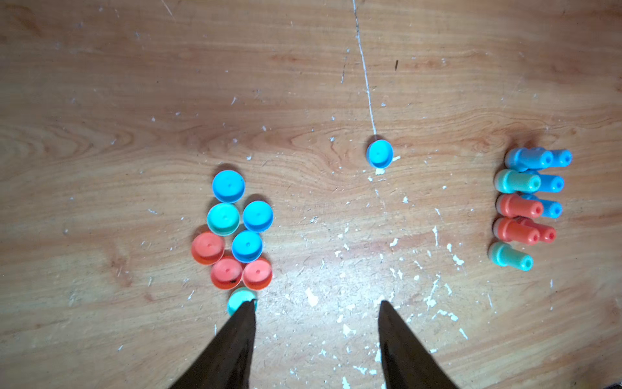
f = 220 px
### Which way should the end effector shift to line up with the red cap located at (x=208, y=243), left or right?
Left.

### left/right + up/down from the gripper axis to the blue cap located at (x=227, y=184)
Round it. Spell it out.
Seven centimetres left, one centimetre up.

### Would the red cap located at (x=208, y=243) remain out ahead of the end effector after it moves 20 centimetres forward?
No.

### How far should the end effector advance along its axis to be level with the blue cap located at (x=227, y=184)? Round it. Spell it out.
Eleven centimetres.

